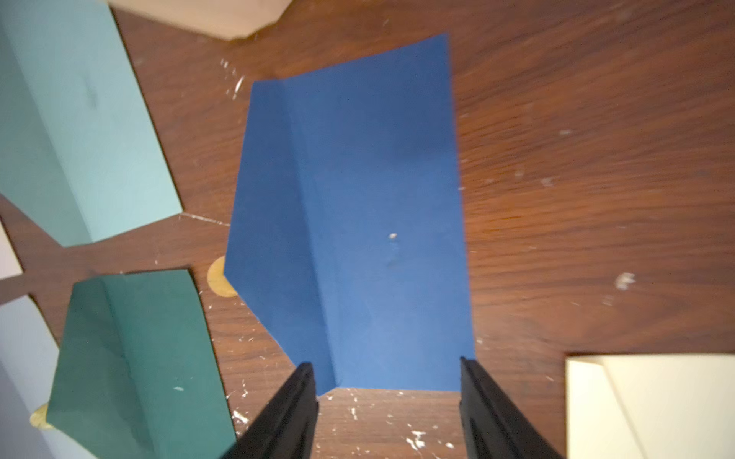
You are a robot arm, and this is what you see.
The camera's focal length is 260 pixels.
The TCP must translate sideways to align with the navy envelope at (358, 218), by 1.2 cm to the left.
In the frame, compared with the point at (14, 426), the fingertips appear higher.
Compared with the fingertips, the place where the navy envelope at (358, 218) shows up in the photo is higher.
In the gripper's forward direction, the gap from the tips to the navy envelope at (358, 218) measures 10.7 cm.
